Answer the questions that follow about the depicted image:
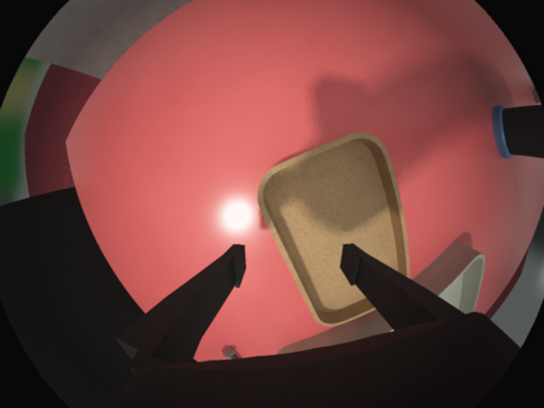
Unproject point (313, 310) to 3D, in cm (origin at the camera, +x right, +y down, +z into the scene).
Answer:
(3.8, 9.7, 14.1)

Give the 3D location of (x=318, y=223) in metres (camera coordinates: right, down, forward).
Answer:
(0.038, 0.016, 0.142)

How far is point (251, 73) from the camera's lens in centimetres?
12.2

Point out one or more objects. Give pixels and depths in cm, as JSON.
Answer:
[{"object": "tray", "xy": [334, 217], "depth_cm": 14.0}, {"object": "bolt", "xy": [229, 352], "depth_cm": 17.7}]

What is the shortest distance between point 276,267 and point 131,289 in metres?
0.221

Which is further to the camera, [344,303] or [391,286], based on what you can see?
[344,303]

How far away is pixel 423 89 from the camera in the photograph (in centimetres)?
11.0

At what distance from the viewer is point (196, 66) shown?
0.398ft

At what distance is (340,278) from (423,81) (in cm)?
22.6

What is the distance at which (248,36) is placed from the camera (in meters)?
0.113

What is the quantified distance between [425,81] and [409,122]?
65 millimetres

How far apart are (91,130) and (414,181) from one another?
387 millimetres

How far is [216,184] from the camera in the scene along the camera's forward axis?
5.65 inches

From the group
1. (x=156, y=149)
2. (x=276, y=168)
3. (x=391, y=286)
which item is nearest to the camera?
(x=391, y=286)

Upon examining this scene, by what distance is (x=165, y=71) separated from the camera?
12.2cm

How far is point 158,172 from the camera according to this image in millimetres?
144

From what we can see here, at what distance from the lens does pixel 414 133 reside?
0.122 metres

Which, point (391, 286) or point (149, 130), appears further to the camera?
point (149, 130)
